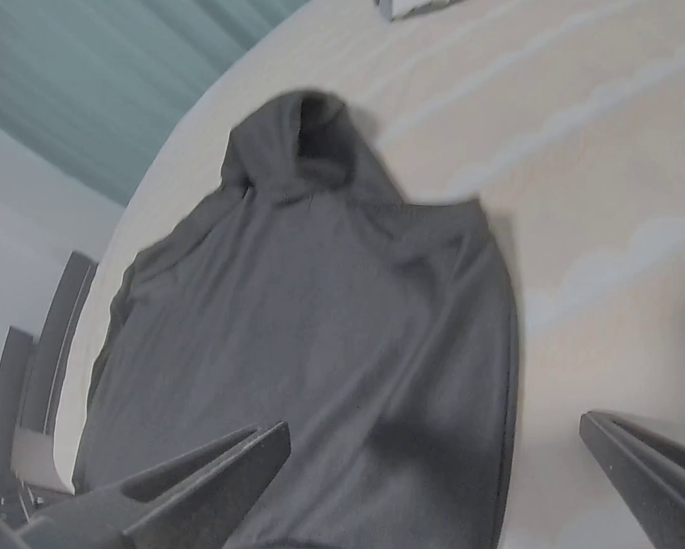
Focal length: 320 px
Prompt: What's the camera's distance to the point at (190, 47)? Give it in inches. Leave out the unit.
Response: 55.3

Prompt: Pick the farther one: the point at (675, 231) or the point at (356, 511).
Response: point at (356, 511)

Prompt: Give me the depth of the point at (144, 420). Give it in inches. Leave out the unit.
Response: 10.8

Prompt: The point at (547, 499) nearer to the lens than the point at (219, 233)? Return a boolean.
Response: true

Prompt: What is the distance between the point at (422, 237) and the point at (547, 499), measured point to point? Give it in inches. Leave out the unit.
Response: 4.4

